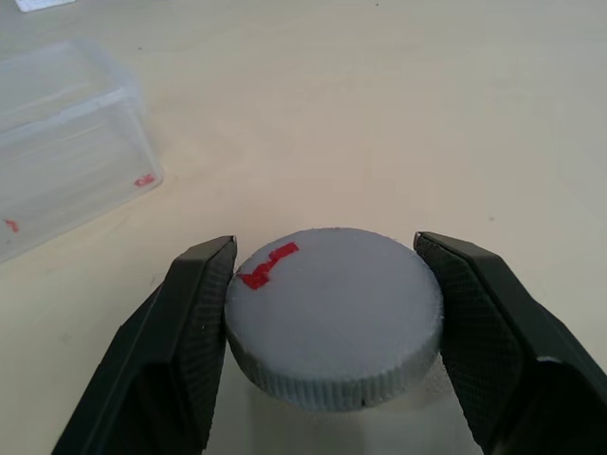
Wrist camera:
(1) Which is closest to the camera between the spot at pixel (x=289, y=235) and the lid @ (x=334, y=314)?
Solution: The lid @ (x=334, y=314)
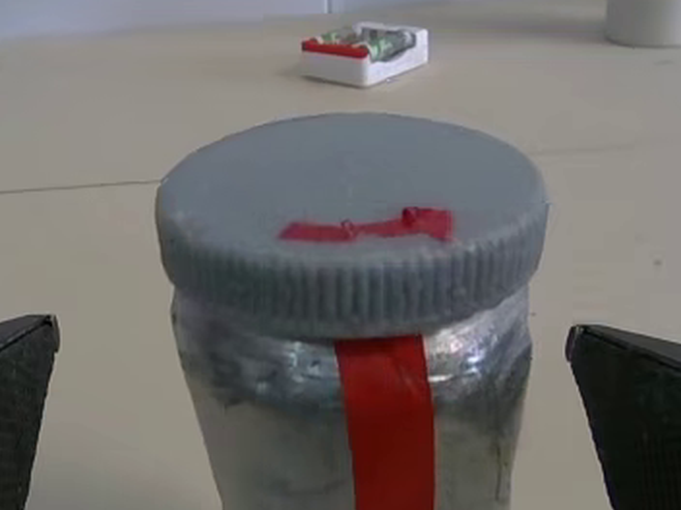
(2) Which is closest to the camera between the spot at pixel (x=494, y=429) and the spot at pixel (x=401, y=68)?
Solution: The spot at pixel (x=494, y=429)
